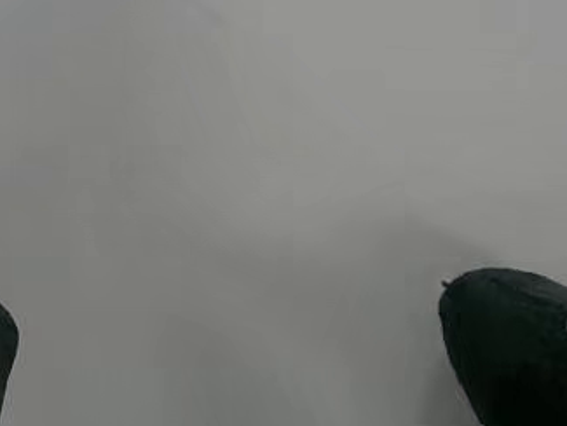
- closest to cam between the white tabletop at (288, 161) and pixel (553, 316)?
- pixel (553, 316)
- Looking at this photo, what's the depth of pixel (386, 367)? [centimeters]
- 11.6 cm
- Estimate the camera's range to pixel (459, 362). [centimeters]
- 9.9 cm
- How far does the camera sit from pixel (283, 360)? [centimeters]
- 13.0 cm
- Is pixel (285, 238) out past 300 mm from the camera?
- no
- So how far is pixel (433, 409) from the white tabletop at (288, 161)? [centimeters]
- 5.1 cm
